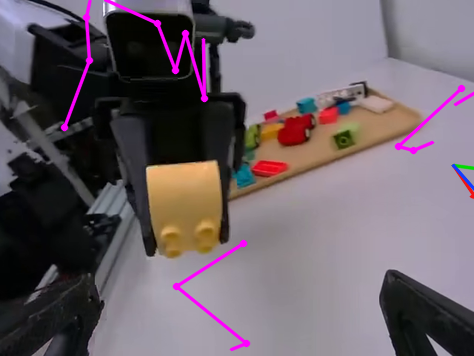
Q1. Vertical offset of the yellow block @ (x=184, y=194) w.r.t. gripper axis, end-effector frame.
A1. up by 1.5 cm

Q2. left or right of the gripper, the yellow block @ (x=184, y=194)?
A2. left

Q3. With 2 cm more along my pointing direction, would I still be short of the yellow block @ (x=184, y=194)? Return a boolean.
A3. true

